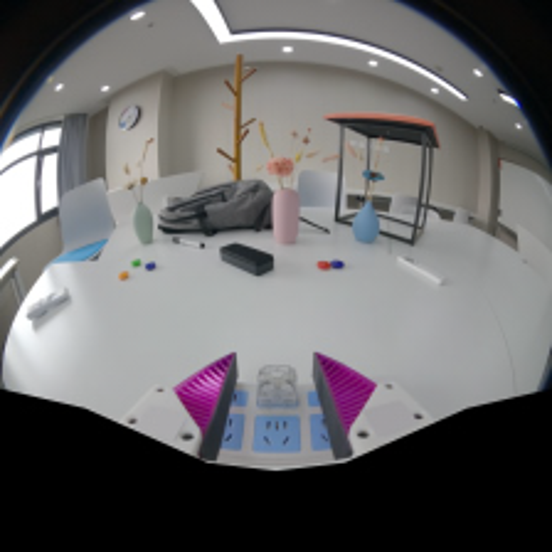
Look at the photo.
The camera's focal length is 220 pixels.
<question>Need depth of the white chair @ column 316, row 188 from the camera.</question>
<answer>62.0 inches.</answer>
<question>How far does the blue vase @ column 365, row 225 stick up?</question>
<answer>4.4 inches.</answer>
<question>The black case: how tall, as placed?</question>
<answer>1.3 inches.</answer>
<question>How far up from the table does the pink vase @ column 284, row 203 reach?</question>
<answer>5.7 inches.</answer>
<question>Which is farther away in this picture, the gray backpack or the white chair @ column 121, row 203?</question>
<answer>The white chair.</answer>
